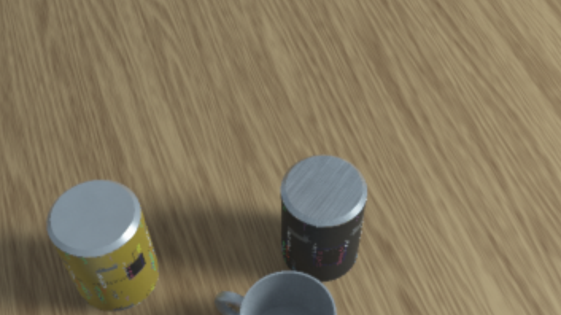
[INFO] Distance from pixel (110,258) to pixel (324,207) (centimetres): 17.7 centimeters
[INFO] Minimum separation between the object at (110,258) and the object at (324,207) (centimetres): 11.6 centimeters
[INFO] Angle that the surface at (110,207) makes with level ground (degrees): 0°
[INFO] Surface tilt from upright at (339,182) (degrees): 90°
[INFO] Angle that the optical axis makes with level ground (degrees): 53°
